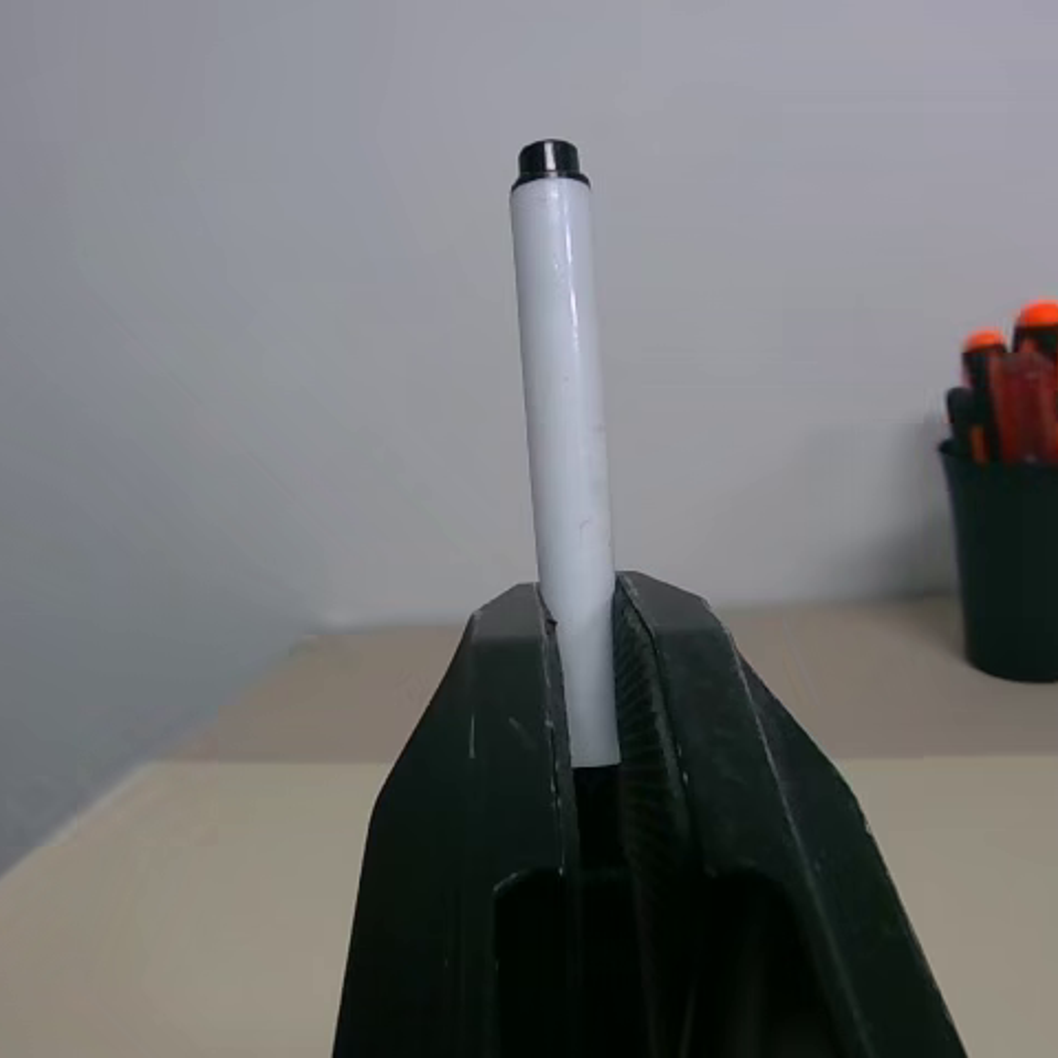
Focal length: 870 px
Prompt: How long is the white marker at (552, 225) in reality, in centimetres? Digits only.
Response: 6.9

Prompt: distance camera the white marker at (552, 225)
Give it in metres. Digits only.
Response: 0.096

